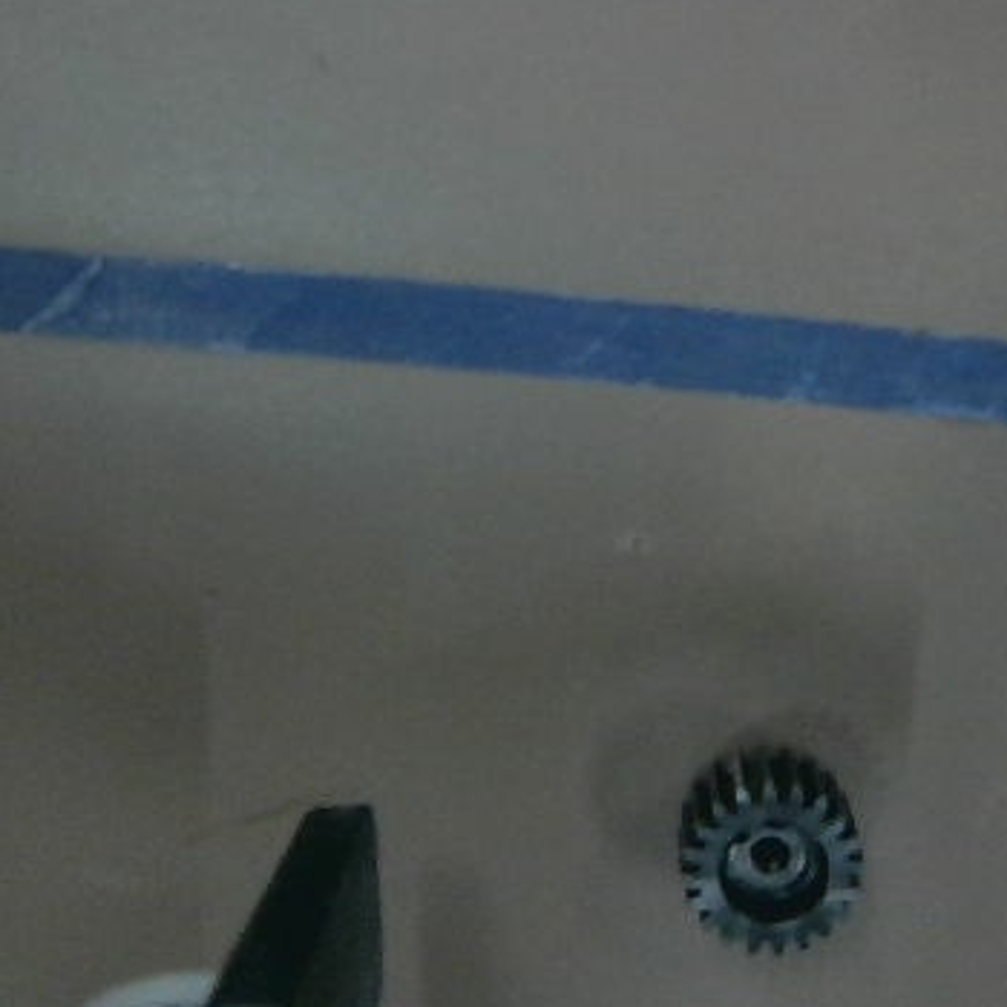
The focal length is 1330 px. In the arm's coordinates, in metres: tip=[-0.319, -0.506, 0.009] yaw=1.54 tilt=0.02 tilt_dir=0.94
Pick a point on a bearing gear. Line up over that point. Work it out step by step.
Bearing gear: pixel (772, 850)
Going straight down, the gripper lands at: (747, 837)
Error right in the picture ≈ 0.003 m
Error up in the picture ≈ -0.002 m
Picture right, in the arm's axes = (cos(yaw), sin(yaw)) = (cos(1.54), sin(1.54)) = (0.031, 1.000)
Picture up, in the arm's axes = (-sin(yaw), cos(yaw)) = (-1.000, 0.031)
Move = error right · picture right + error up · picture up = 0.003 · (0.031, 1.000) + (-0.002) · (-1.000, 0.031) = (0.002, 0.003) m
Target = tip + move = (-0.319, -0.506) + (0.002, 0.003) = (-0.317, -0.503) m
Distance to move = √(0.002² + 0.003²) = 0.004 m
Lined up before the move (within 0.02 m)? 0.004 < 0.02, so yes
